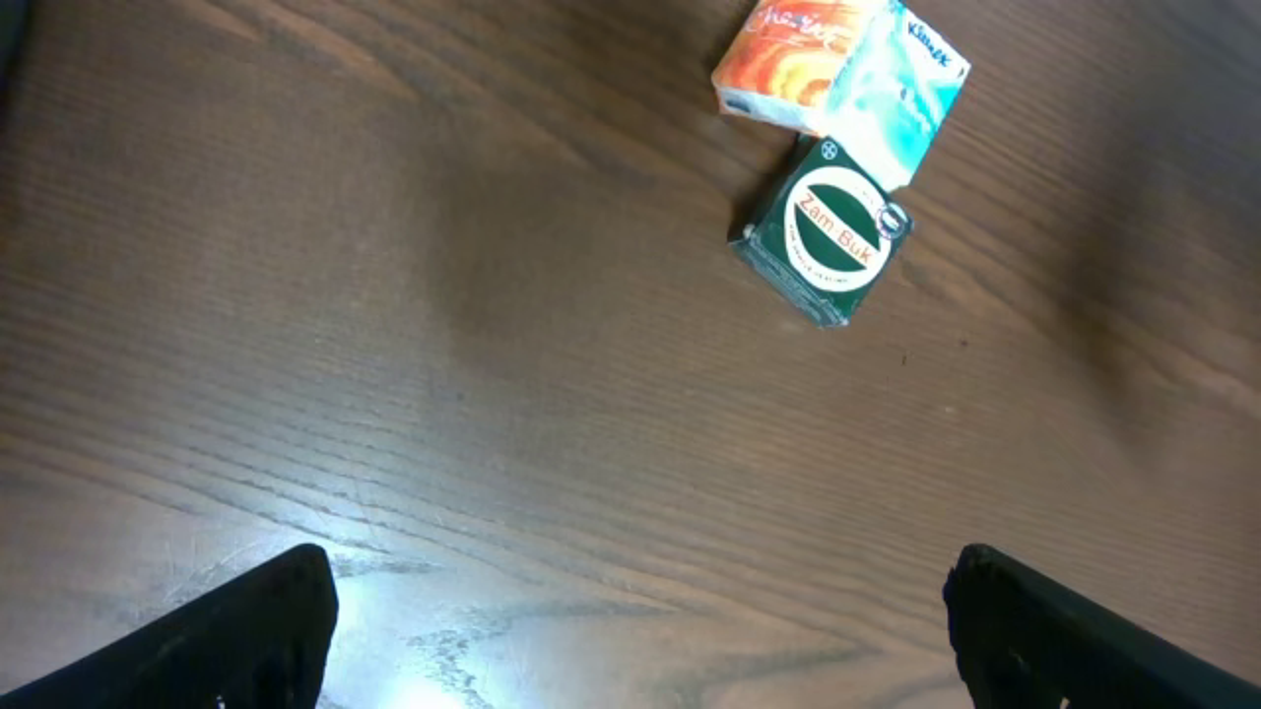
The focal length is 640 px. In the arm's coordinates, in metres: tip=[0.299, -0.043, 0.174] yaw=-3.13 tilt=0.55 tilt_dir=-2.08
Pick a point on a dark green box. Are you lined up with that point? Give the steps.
Dark green box: pixel (824, 233)
Spot straight below the gripper: (505, 442)
Offset right in the image ≈ 0.136 m
Offset up in the image ≈ 0.092 m
Image right, in the arm's axes = (cos(yaw), sin(yaw)) = (cos(-3.13), sin(-3.13)) = (-1.000, -0.012)
Image up, in the arm's axes = (-sin(yaw), cos(yaw)) = (0.012, -1.000)
Move = offset right * image right + offset up * image up = 0.136 * (-1.000, -0.012) + 0.092 * (0.012, -1.000) = (-0.135, -0.094) m
Target = tip + move = (0.299, -0.043) + (-0.135, -0.094) = (0.164, -0.137) m
Length of the move = sqrt((-0.135)^2 + (-0.094)^2) = 0.165 m
Lined up (within 0.02 m)? 0.165 >= 0.02, so no
